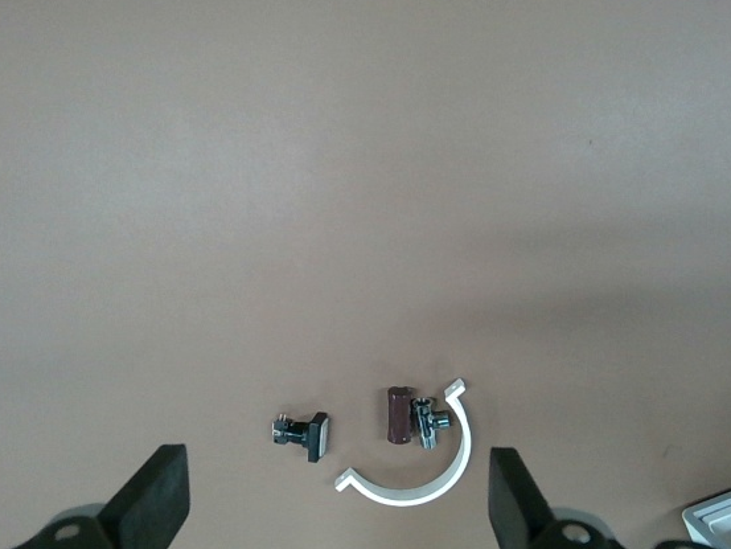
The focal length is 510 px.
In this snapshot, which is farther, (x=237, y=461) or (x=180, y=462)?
(x=237, y=461)

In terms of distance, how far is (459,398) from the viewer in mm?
609

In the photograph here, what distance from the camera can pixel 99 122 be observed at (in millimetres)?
573

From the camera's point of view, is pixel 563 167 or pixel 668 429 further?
pixel 668 429

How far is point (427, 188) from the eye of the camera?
1.888ft

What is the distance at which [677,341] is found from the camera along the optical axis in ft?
1.952

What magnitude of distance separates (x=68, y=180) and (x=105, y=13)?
7.32 inches

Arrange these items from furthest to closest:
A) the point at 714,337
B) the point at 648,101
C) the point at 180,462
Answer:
the point at 714,337
the point at 648,101
the point at 180,462

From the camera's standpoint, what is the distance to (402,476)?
0.627 meters

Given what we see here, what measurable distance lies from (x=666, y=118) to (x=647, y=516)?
481mm

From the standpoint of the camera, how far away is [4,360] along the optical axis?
0.617 metres

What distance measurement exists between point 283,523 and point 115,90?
0.550m

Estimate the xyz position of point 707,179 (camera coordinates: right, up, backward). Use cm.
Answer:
(38.3, 10.7, -56.7)

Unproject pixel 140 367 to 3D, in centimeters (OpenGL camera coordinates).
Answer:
(-27.0, -11.1, -61.5)

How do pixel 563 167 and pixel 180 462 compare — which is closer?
pixel 180 462

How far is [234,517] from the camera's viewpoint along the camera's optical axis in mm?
641

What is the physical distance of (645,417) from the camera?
0.609 meters

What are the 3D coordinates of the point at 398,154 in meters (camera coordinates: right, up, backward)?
(0.037, 0.133, -0.570)

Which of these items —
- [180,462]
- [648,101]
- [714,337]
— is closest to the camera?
[180,462]

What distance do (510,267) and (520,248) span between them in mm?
25

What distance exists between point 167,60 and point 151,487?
21.51 inches

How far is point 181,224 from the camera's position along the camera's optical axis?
0.588 m

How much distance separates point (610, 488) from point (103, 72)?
769 millimetres
